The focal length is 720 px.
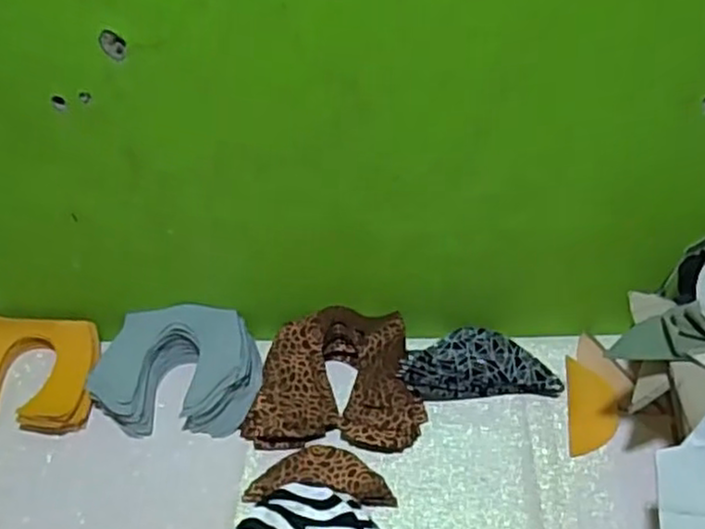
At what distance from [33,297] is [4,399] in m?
0.106

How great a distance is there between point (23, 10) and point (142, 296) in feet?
0.973

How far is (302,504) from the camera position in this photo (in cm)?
57.4

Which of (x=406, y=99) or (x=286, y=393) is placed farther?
(x=286, y=393)

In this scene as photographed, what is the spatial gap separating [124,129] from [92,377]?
0.841 feet

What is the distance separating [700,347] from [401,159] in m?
0.267

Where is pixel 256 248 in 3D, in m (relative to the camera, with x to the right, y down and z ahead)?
(-0.090, -0.015, 0.682)

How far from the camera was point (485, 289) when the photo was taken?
27.90 inches

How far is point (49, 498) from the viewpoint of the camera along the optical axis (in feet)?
2.147

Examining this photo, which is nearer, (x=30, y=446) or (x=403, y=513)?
(x=403, y=513)

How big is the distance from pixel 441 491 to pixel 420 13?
392mm

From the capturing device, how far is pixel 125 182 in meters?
0.630

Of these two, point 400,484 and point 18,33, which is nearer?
point 18,33

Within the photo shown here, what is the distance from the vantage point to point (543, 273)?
69.3cm

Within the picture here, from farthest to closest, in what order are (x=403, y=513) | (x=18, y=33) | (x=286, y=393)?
(x=286, y=393) > (x=403, y=513) > (x=18, y=33)

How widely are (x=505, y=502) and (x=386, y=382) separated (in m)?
0.147

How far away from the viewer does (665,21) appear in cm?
51.5

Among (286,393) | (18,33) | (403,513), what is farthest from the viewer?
(286,393)

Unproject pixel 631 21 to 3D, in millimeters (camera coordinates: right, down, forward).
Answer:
(201, -175, 521)

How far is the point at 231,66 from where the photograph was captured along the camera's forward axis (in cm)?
54.7

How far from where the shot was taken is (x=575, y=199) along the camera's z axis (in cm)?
61.8

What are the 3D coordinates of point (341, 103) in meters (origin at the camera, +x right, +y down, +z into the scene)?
(-0.008, -0.124, 0.557)

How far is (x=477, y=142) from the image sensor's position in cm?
58.2
